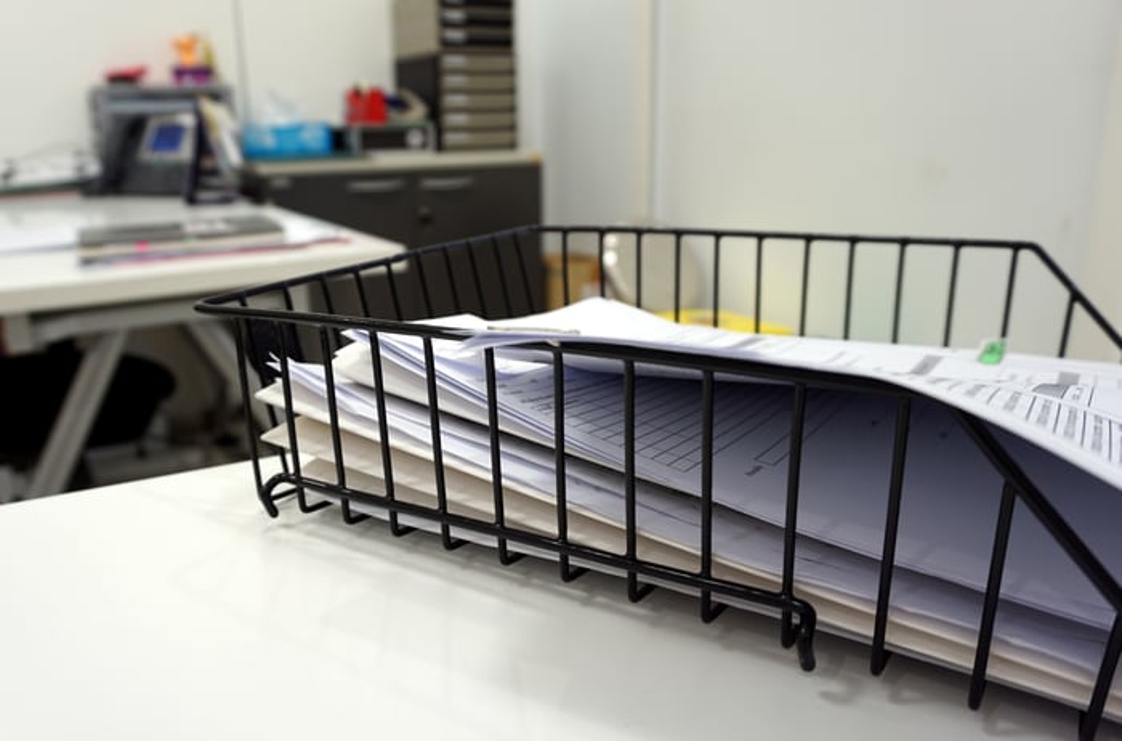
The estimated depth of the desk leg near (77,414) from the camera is 2.41 m.
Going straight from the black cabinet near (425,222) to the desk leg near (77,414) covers 1.40 m.
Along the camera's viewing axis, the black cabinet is 3.57 m out.
